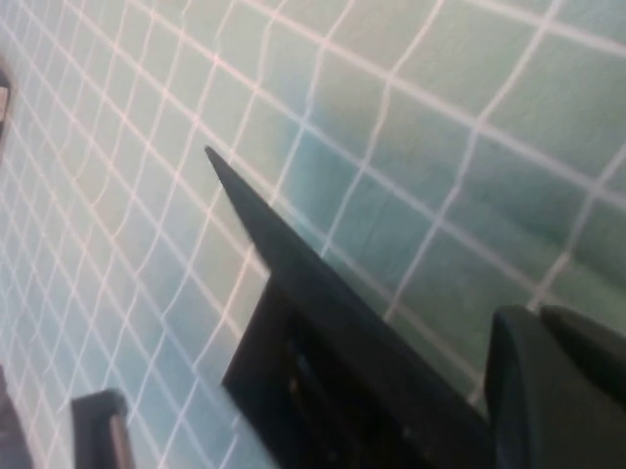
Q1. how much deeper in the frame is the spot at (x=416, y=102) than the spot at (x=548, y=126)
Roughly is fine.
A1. The spot at (x=416, y=102) is 41 millimeters farther back.

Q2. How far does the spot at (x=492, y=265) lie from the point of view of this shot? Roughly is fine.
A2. Somewhere near 209 millimeters.

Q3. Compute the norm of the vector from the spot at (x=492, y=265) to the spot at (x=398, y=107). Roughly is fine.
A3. I get 78 millimeters.

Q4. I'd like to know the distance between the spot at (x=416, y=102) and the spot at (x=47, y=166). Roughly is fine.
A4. Approximately 435 millimeters.

